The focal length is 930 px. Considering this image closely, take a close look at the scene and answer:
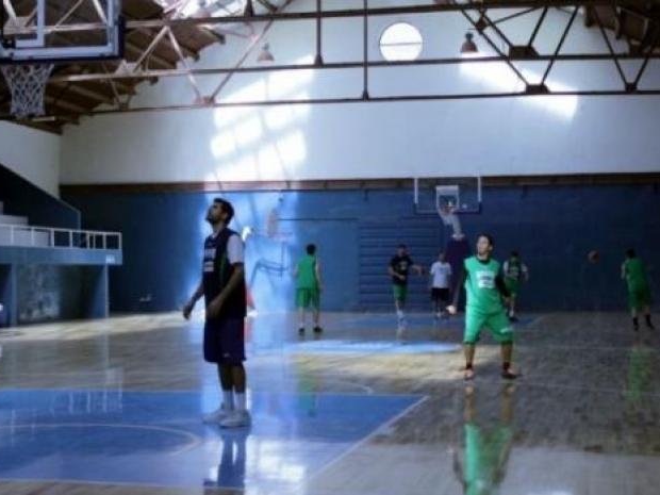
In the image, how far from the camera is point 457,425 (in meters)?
8.39

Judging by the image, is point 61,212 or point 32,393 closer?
point 32,393

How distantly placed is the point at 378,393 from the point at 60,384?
4.08m

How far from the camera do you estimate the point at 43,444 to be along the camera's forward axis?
764 centimetres

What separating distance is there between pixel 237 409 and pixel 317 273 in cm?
1162

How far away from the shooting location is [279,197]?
31.2 meters

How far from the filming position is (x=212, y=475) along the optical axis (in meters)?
6.45

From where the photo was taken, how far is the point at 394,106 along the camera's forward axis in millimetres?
30539

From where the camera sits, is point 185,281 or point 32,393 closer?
point 32,393

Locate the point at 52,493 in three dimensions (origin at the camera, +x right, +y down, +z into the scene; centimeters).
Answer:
(-177, 157, 593)

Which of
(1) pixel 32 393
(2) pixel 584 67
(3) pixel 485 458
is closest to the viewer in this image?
(3) pixel 485 458

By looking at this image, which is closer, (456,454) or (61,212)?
(456,454)

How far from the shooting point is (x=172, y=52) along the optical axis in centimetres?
3128

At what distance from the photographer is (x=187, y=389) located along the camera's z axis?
1103 cm

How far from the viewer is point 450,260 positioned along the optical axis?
29764 millimetres

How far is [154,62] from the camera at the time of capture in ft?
101

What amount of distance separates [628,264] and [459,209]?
9.79 meters

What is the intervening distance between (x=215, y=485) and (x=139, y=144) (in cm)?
2716

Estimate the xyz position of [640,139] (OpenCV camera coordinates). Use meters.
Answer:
(9.72, -3.37, 29.10)

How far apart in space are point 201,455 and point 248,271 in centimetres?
2394

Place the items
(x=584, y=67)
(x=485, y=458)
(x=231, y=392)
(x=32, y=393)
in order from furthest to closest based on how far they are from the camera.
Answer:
1. (x=584, y=67)
2. (x=32, y=393)
3. (x=231, y=392)
4. (x=485, y=458)

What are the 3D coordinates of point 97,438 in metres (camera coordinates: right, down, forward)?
(-1.98, 1.63, 7.91)

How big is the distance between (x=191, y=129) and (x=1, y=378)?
2033 centimetres
